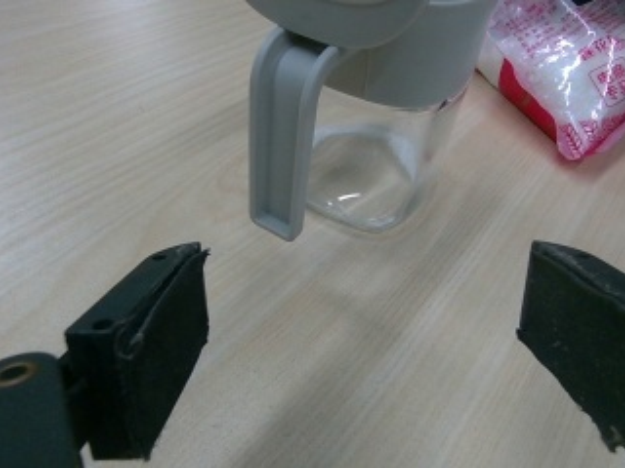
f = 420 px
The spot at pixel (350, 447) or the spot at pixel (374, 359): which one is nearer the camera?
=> It looks like the spot at pixel (350, 447) is nearer.
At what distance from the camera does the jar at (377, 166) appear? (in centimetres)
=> 22.7 cm, roughly.
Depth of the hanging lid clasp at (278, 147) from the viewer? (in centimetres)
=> Roughly 14.0 cm from the viewpoint.
